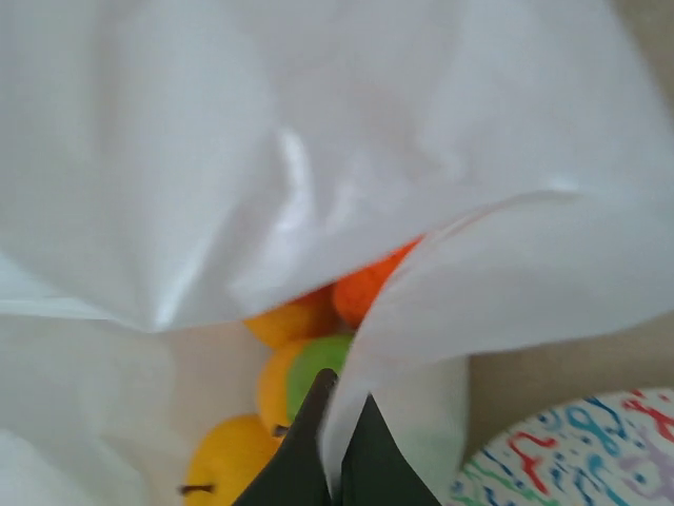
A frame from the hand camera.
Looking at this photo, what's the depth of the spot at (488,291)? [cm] 19.8
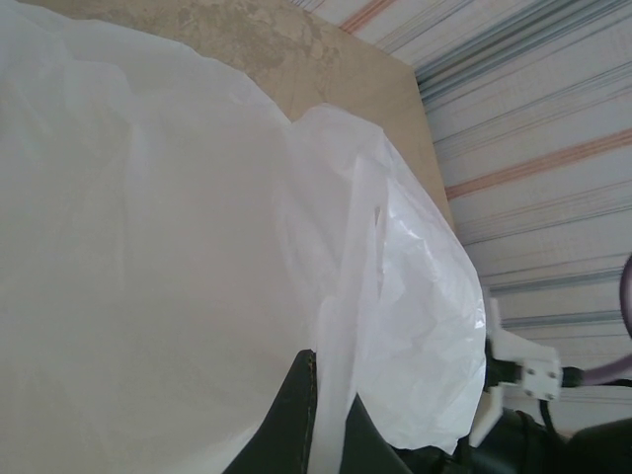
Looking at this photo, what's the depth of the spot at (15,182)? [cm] 25.5
